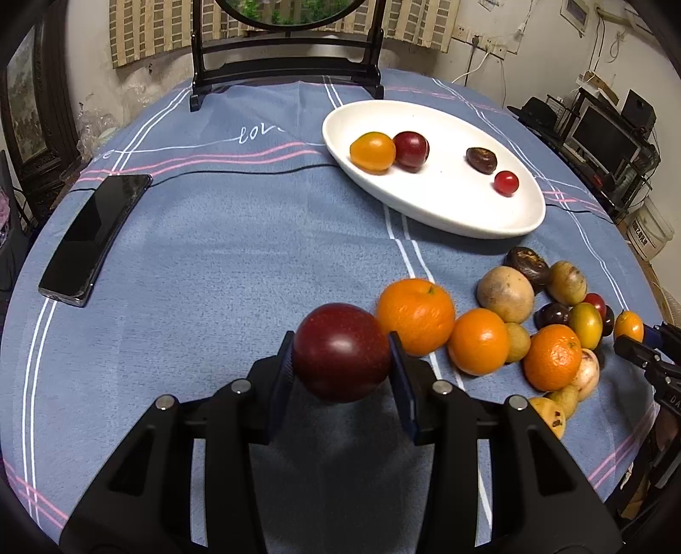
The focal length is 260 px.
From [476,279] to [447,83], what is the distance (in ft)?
2.162

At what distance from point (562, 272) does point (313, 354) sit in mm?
210

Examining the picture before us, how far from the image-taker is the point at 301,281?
16.4cm

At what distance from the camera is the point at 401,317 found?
4.88 inches

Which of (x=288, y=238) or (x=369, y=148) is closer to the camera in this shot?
(x=288, y=238)

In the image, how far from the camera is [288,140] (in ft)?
0.794

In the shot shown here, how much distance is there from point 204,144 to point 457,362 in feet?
1.073

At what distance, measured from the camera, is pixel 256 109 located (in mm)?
316

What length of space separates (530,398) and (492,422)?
92 mm

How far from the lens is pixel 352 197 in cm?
21.8

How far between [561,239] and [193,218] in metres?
0.389

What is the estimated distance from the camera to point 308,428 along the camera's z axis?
11.3 centimetres

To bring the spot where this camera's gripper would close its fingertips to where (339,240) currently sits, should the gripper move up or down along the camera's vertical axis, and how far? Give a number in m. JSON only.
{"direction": "up", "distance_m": 0.056}

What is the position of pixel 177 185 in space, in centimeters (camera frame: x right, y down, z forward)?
(-15.6, -8.1, 20.7)

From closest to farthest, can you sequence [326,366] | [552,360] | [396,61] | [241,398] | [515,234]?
[241,398] → [326,366] → [552,360] → [515,234] → [396,61]

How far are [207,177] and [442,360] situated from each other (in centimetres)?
24.7

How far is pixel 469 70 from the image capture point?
88.2cm

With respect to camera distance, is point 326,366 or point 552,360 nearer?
point 326,366

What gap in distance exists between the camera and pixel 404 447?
0.366 feet

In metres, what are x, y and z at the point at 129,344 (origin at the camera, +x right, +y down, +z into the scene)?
(-0.134, 0.047, 0.121)

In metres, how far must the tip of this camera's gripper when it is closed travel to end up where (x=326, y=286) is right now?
0.042

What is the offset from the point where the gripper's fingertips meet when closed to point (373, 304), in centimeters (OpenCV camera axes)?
(2.1, -1.4, 3.1)

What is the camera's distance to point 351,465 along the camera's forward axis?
10.4cm

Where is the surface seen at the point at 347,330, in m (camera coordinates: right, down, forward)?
(0.003, 0.022, 0.096)

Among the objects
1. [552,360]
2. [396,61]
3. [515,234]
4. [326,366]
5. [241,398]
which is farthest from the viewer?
[396,61]

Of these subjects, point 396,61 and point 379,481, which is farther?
point 396,61

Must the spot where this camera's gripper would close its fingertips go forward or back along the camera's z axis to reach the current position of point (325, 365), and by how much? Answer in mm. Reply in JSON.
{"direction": "back", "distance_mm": 40}
